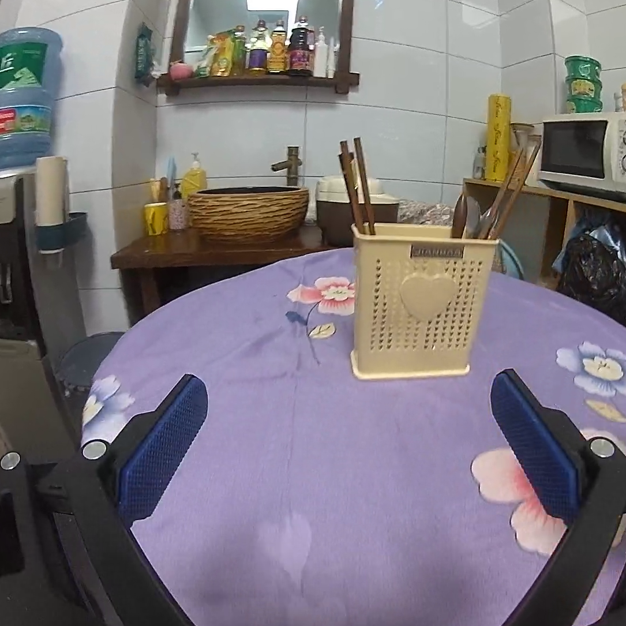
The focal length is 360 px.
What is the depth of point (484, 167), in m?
1.375
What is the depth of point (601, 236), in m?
0.787
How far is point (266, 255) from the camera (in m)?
0.911
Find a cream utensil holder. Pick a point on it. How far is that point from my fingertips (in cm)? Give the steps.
Where the fingertips would meet: pixel (348, 366), depth ≈ 13.1 cm
Cream utensil holder: pixel (420, 286), depth ≈ 33.5 cm
Ahead = object depth - fingertip depth = 33.5 - 13.1 = 20.4 cm
Right of the fingertips ≈ 6.8 cm
Down from the fingertips ≈ -2.3 cm
Total distance = √(ahead² + right² + down²) = √(20.4² + 6.8² + (-2.3)²) = 21.6 cm
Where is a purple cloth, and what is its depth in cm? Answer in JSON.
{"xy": [324, 505], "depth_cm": 21.0}
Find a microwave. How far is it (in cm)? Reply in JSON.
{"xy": [590, 153], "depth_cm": 86.5}
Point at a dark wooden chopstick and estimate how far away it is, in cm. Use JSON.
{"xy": [369, 213], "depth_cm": 36.3}
